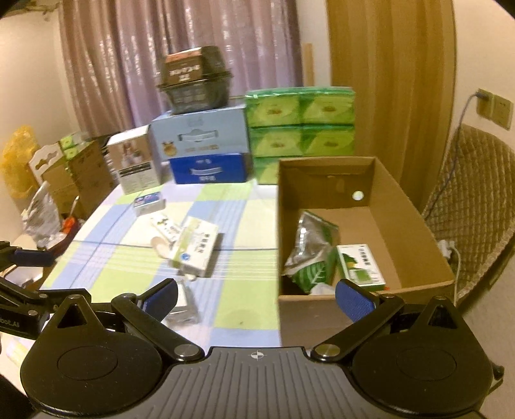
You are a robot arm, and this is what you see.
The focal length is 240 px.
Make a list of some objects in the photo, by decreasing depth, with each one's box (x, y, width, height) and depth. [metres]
open cardboard box: [42, 141, 74, 78]; 1.175 m
dark blue box: [169, 153, 78, 31]; 0.670 m
white brown box: [107, 125, 54, 69]; 0.656 m
green tissue pack: [253, 157, 26, 28]; 0.640 m
small blue white box: [133, 192, 33, 24]; 0.609 m
light blue box: [151, 105, 98, 56]; 0.601 m
open cardboard box: [277, 157, 177, 191]; 0.527 m
green tissue pack: [246, 87, 109, 40]; 0.502 m
clear plastic package: [162, 277, 38, 51]; 0.350 m

